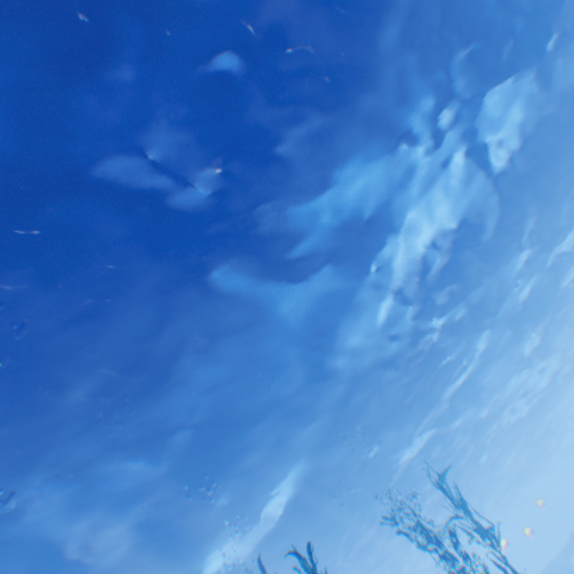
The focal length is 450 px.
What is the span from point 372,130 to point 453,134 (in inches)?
129

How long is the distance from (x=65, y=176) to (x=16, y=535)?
8.85m

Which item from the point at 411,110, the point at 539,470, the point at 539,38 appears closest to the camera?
the point at 411,110

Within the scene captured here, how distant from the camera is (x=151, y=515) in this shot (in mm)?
13756

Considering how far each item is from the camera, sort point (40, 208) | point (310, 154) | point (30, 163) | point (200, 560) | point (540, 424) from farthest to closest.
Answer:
point (540, 424)
point (200, 560)
point (310, 154)
point (40, 208)
point (30, 163)

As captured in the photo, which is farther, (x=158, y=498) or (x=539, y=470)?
(x=539, y=470)

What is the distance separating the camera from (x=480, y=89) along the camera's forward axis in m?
12.0

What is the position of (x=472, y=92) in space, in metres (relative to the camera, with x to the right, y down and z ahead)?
(5.09, -5.38, 11.87)

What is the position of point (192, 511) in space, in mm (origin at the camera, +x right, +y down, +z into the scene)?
(-2974, 6997, 14888)

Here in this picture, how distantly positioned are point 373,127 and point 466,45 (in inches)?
131

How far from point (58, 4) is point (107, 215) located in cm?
336

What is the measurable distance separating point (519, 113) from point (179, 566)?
1872 cm

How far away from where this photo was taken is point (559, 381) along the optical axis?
35.0 metres

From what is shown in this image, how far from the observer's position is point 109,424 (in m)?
10.9

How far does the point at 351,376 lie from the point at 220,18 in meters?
12.2

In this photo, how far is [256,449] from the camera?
15161mm

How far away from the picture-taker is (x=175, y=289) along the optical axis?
9.85 meters

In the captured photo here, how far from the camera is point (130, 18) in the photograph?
21.7ft

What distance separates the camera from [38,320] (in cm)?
849

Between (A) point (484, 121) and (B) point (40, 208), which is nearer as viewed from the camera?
(B) point (40, 208)

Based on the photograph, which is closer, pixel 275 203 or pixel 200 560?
pixel 275 203

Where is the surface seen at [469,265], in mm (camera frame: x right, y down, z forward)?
(6925, -891, 16932)

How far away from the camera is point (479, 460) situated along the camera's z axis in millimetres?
32836
